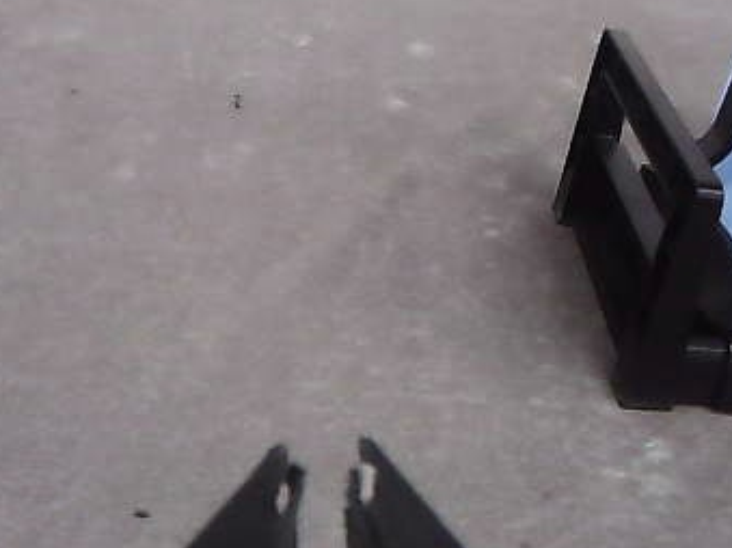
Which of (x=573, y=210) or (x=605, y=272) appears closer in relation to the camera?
(x=605, y=272)

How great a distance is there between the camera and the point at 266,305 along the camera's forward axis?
336 millimetres

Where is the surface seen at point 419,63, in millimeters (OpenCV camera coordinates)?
(29, -114, 528)

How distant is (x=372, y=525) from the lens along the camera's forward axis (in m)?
0.10

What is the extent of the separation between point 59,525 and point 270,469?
152 millimetres

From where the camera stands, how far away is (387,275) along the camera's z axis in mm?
360

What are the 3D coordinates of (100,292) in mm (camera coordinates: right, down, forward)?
(-91, 6, 331)

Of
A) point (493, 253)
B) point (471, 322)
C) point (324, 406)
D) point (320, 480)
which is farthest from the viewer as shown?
point (493, 253)

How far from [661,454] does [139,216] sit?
20.4cm

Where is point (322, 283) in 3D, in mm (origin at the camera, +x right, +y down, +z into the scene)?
(-15, 3, 350)

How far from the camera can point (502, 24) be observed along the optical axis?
58.9 centimetres

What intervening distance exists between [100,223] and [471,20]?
1.014 feet

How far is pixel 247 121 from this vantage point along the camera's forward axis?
0.45m

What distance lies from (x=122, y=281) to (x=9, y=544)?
11.3cm

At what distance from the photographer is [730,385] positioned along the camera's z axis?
31.4 cm

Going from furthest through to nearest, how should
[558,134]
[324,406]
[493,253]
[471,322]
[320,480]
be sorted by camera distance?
[558,134]
[493,253]
[471,322]
[324,406]
[320,480]

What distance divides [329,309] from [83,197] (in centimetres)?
11.4

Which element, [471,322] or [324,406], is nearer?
[324,406]

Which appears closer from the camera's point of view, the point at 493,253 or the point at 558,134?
the point at 493,253

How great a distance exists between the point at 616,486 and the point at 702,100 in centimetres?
30.2

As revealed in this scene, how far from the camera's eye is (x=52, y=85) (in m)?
0.46

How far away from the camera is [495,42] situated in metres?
0.56

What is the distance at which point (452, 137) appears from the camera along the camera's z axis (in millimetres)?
459
